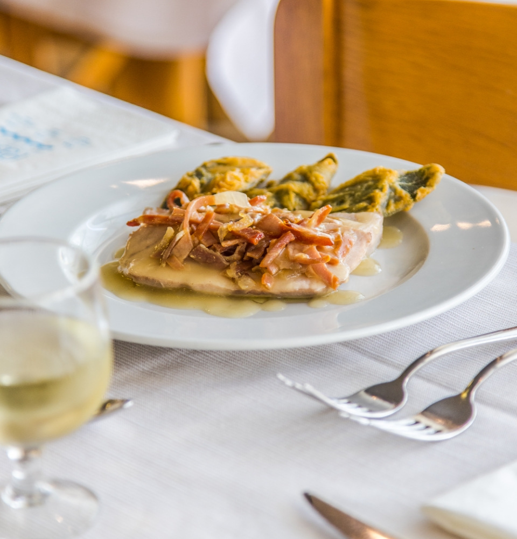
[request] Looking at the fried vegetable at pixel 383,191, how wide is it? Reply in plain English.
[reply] Approximately 3.0 cm.
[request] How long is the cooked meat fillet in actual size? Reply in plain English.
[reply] Maybe 13.3 cm.
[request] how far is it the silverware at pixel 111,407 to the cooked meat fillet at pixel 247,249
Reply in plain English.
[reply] I'd say 14.3 cm.
